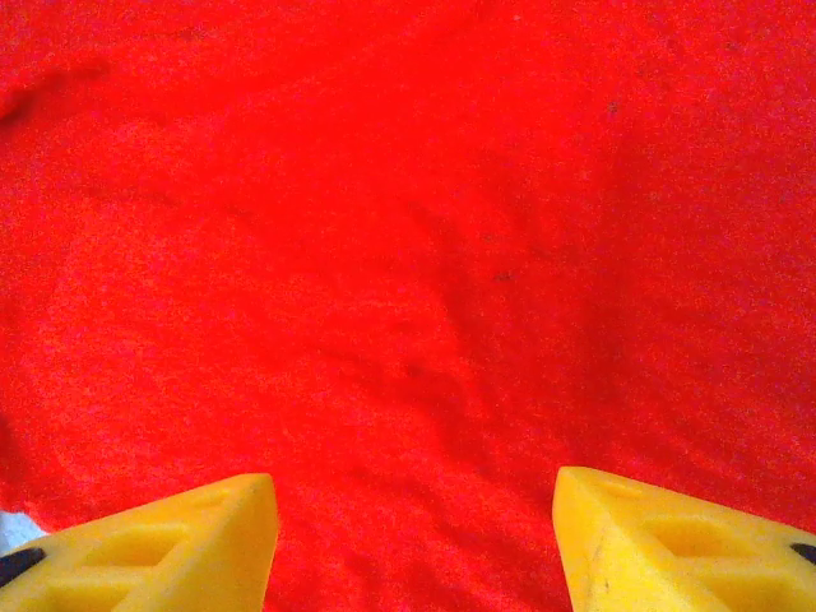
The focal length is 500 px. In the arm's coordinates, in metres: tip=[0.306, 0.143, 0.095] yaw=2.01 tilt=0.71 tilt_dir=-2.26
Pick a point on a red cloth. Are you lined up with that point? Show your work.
Red cloth: pixel (400, 258)
Spot straight below the gripper: (494, 454)
Error right in the picture ≈ -0.030 m
Error up in the picture ≈ 0.069 m
Picture right, in the arm's axes = (cos(yaw), sin(yaw)) = (cos(2.01), sin(2.01)) = (-0.425, 0.905)
Picture up, in the arm's axes = (-sin(yaw), cos(yaw)) = (-0.905, -0.425)
Move = error right × picture right + error up × picture up = -0.030 × (-0.425, 0.905) + 0.069 × (-0.905, -0.425) = (-0.050, -0.056) m
New position = tip + move = (0.306, 0.143) + (-0.050, -0.056) = (0.256, 0.087) m
Distance to move = √((-0.050)² + (-0.056)²) = 0.075 m
Lined up (within 0.02 m)? 0.075 ≥ 0.02, so no
